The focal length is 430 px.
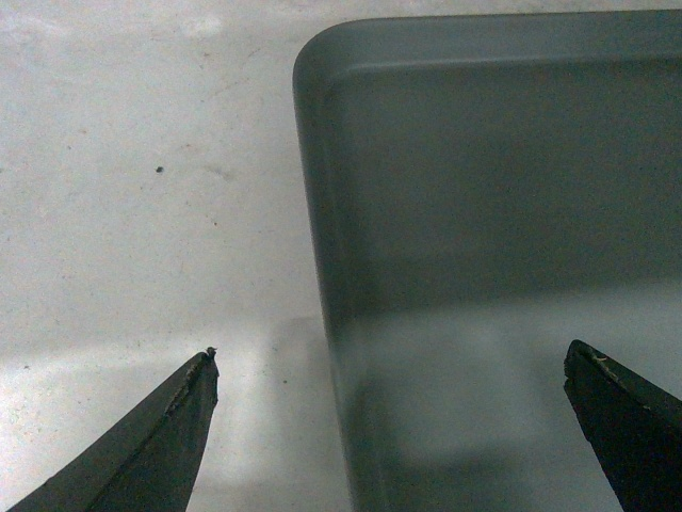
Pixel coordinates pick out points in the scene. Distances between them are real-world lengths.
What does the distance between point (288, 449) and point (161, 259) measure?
72 millimetres

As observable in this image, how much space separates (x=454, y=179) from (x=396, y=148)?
2.4 centimetres

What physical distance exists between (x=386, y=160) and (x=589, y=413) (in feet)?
0.336

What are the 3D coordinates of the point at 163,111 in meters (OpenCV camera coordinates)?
(-0.072, -0.059, 0.167)

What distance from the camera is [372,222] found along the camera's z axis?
0.469 ft

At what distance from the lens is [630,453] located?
8.2 cm

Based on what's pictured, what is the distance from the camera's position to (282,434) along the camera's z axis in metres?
0.112

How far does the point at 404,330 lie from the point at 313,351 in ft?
0.088

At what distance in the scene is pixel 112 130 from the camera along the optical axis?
0.162 meters

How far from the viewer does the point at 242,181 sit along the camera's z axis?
0.503 feet

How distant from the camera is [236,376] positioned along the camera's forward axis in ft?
0.394

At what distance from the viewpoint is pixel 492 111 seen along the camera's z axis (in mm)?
173

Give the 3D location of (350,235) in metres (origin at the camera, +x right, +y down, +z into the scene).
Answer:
(0.000, -0.009, 0.140)

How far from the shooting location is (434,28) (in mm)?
172

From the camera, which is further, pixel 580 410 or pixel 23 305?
pixel 23 305

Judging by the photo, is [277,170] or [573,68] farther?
[573,68]

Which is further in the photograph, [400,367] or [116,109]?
[116,109]

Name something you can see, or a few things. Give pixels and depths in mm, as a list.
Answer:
- tray (491, 193): 153 mm
